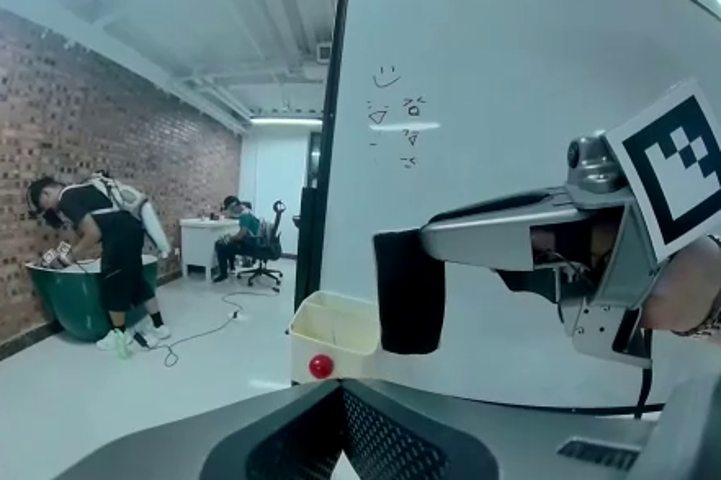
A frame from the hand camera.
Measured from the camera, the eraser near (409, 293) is 18.5 cm away.
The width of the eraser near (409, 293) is 5.2 cm.
